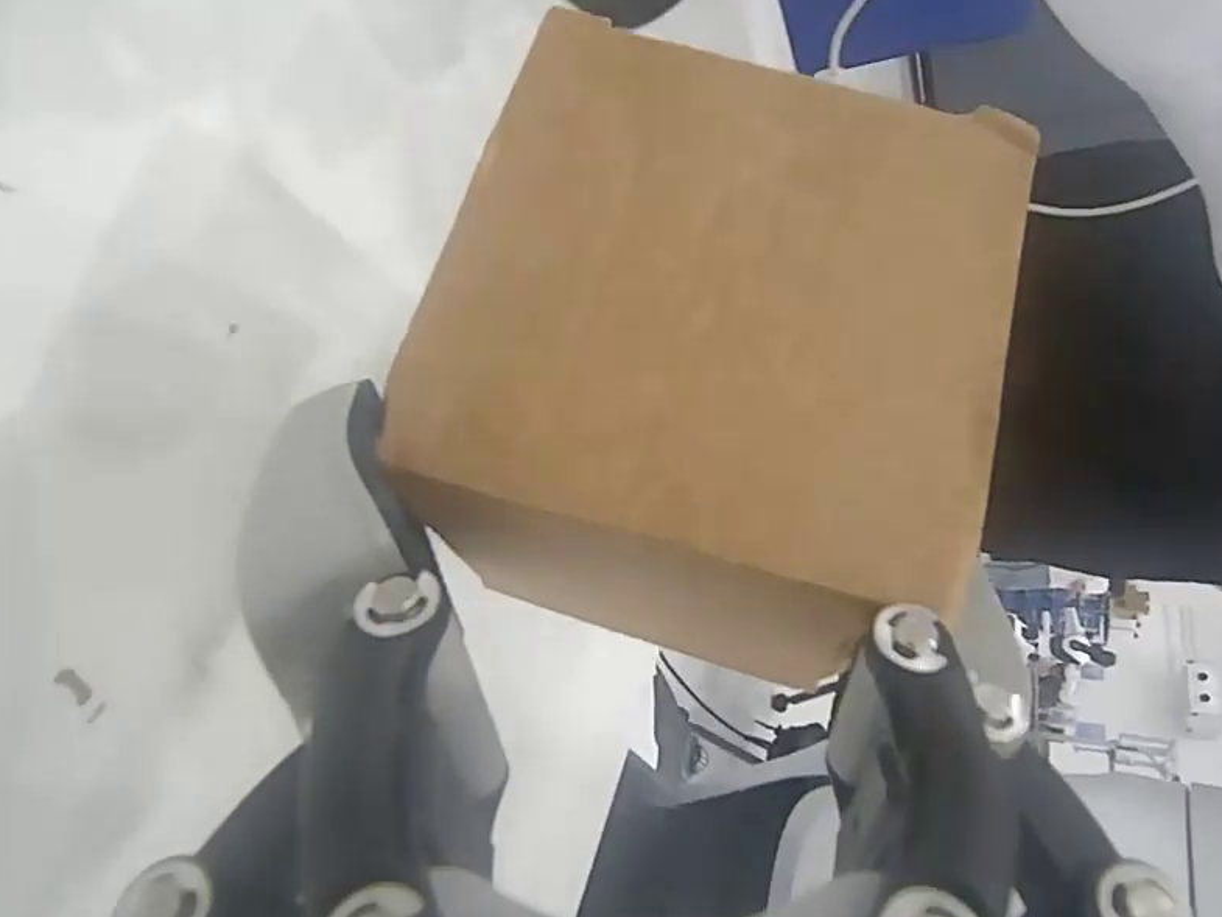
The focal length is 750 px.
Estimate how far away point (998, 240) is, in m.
0.106
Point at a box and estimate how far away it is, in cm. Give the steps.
Location: (693, 391)
Opposite edges: (426, 288), (997, 423)
Span in pixels = √((997 - 426)² + (423 - 288)²) = 587 px
Physical span ≈ 8.0 cm
Depth = focal length · physical span / span in pixels = 750 · 8.0 / 587 = 10.2 cm
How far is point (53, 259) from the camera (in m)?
0.129
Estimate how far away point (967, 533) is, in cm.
9.4
